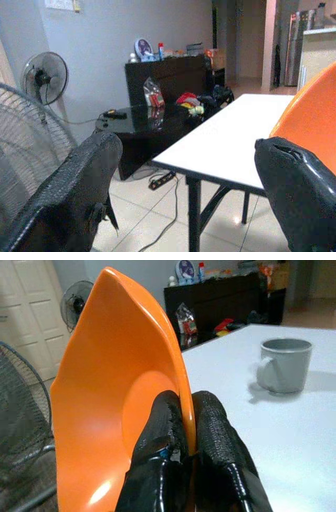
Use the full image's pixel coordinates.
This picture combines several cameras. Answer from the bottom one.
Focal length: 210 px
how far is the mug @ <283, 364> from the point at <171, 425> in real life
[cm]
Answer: 35.3 centimeters
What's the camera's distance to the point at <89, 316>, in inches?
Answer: 5.4 inches
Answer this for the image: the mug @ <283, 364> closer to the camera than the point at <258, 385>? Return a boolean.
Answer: True
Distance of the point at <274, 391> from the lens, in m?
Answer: 0.390 meters
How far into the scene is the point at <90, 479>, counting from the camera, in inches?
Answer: 7.3 inches
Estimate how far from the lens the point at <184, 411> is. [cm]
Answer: 7.2 centimeters
